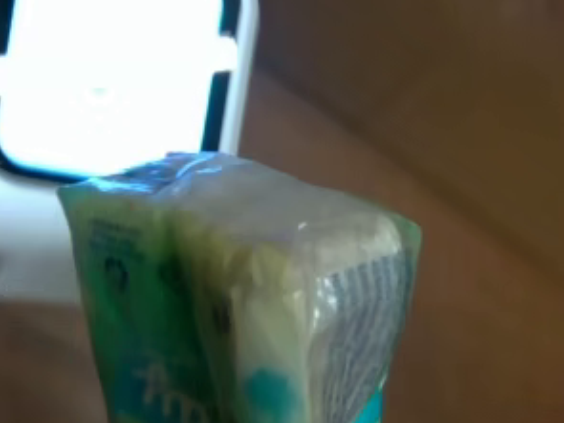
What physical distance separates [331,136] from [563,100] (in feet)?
0.353

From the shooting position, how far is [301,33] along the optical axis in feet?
0.989

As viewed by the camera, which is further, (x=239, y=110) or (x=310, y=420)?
(x=239, y=110)

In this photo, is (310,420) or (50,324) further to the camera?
(50,324)

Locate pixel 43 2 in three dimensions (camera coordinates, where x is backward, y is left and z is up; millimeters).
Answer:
(-184, 68, 60)

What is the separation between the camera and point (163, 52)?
0.194 m

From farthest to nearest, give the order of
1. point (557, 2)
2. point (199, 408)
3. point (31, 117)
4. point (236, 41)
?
point (557, 2) → point (236, 41) → point (31, 117) → point (199, 408)

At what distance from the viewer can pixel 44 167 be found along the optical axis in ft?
0.599

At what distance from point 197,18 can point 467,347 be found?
207 millimetres

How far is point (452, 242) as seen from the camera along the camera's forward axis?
0.323 metres

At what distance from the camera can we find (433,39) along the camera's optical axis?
0.270 metres

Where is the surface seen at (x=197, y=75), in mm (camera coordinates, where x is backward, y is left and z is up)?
(-198, 26, 42)

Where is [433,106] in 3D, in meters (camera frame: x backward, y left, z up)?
(-0.301, -0.074, 0.051)

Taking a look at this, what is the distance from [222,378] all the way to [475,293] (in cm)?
26.0

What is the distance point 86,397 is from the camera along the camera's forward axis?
0.229 m

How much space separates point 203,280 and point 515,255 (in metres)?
0.291

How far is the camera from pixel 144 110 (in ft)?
0.632

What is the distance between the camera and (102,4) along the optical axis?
0.619 feet

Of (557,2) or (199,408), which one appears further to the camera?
(557,2)

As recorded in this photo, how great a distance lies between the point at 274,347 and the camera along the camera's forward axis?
7.5 cm

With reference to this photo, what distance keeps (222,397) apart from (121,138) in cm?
12.1

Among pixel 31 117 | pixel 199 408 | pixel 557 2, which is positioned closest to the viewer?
pixel 199 408

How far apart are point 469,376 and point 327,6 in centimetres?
19.0
